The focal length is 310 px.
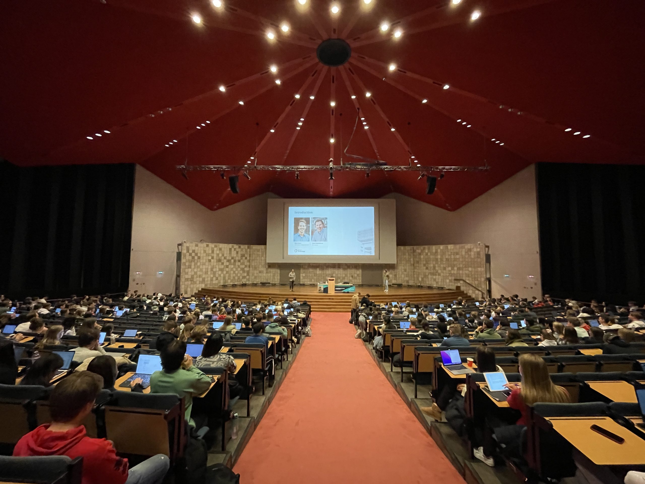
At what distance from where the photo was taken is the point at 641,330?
6.75 meters

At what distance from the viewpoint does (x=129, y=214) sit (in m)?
15.5

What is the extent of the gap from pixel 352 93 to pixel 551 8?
6.29 metres

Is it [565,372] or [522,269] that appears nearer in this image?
[565,372]

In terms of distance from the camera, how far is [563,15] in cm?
593

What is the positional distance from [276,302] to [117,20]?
9.99 metres

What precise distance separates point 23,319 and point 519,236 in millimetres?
17729

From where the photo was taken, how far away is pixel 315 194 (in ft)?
73.3

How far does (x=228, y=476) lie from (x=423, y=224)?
21.1 metres

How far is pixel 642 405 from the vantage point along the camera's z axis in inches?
90.4

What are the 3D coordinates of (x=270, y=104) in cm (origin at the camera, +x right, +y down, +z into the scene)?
(-192, -510, 1169)

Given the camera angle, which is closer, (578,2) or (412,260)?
(578,2)

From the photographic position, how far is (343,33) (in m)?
7.92

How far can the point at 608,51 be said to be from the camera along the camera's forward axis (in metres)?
6.29

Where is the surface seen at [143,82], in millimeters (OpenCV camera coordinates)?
(-4621, -4118, 8133)

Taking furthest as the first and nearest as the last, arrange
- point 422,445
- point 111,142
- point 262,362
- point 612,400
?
1. point 111,142
2. point 262,362
3. point 422,445
4. point 612,400

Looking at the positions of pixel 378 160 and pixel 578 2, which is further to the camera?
pixel 378 160

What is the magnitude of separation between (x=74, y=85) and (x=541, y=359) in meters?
10.5

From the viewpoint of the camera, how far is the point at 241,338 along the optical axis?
5551 mm

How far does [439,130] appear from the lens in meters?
12.5

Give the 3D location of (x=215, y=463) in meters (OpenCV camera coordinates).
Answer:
(-0.94, 1.95, 2.77)

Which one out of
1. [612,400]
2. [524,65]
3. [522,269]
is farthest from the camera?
[522,269]

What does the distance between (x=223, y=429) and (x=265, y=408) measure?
1.35 meters
